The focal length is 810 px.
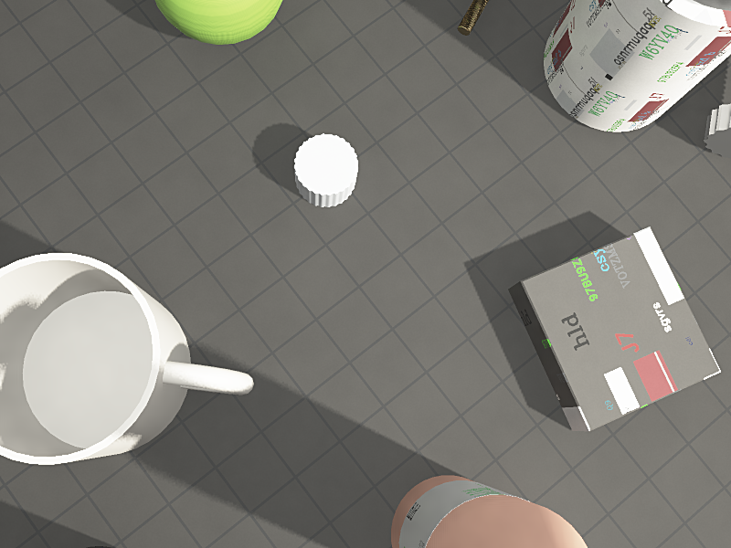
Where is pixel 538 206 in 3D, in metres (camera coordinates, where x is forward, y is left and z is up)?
(0.452, -0.097, 0.038)

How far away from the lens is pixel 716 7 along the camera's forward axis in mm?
327

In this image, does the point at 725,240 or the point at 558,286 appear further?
the point at 725,240

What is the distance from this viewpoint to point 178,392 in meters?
0.396

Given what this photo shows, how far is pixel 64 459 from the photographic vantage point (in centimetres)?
32.8

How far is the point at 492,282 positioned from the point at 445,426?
8.2cm

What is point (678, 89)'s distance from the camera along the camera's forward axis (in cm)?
40.3

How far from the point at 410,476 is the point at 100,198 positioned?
0.730ft

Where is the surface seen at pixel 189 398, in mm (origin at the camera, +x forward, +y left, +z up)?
(421, 92, -65)

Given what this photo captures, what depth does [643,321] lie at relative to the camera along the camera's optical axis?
0.415 metres

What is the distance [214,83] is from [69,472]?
8.73 inches

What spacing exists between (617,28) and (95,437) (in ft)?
1.055

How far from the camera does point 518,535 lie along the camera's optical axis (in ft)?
0.858

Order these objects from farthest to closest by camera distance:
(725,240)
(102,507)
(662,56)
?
(725,240), (102,507), (662,56)

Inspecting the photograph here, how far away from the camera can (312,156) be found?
1.388 feet

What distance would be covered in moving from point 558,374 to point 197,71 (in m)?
0.257

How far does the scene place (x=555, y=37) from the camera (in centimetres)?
44.1

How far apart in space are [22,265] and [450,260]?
217 millimetres

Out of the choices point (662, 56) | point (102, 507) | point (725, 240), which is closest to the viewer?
point (662, 56)

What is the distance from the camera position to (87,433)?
41.0 centimetres

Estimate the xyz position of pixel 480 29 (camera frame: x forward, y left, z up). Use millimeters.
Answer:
(469, -67, 142)
